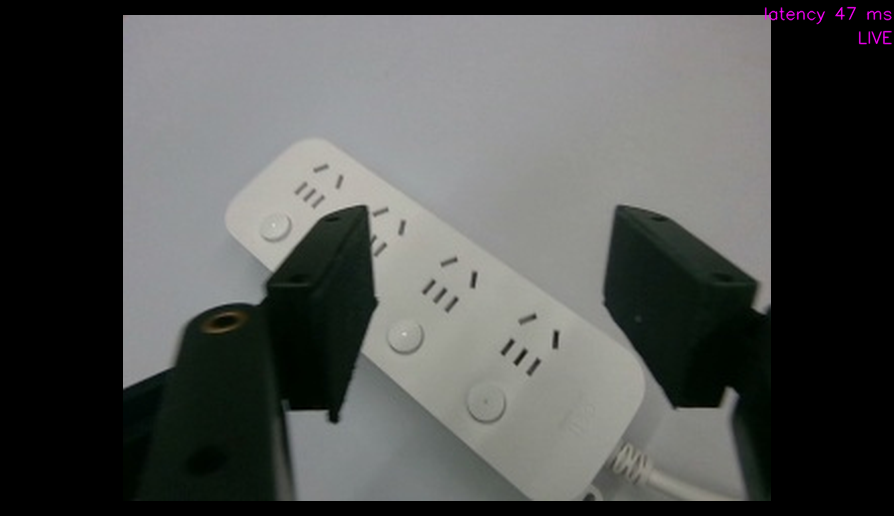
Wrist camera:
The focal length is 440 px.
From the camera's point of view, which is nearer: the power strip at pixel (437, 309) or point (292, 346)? point (292, 346)
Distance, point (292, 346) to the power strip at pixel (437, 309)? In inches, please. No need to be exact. 4 inches
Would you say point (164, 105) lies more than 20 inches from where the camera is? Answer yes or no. no
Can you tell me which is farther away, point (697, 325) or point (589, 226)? point (589, 226)
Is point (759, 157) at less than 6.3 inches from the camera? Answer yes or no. no
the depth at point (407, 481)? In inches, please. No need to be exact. 7 inches
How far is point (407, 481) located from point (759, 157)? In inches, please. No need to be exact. 10 inches
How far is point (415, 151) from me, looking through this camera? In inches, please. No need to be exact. 10 inches
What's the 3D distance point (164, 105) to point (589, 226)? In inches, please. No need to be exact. 11 inches
